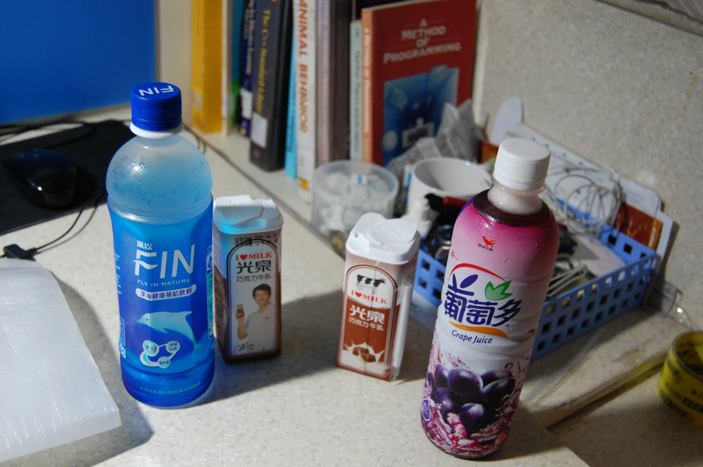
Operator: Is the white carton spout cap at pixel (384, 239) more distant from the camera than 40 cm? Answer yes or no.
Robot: yes
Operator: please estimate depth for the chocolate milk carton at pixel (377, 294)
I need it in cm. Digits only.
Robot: 68.6
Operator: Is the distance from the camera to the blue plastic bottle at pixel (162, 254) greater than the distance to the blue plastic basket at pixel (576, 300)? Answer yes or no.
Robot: no
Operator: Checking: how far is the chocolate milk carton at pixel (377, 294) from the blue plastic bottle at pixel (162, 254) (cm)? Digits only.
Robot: 15.7
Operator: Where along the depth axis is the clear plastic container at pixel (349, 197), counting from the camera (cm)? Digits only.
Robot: 86.3
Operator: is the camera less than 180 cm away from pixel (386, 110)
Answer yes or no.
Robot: yes
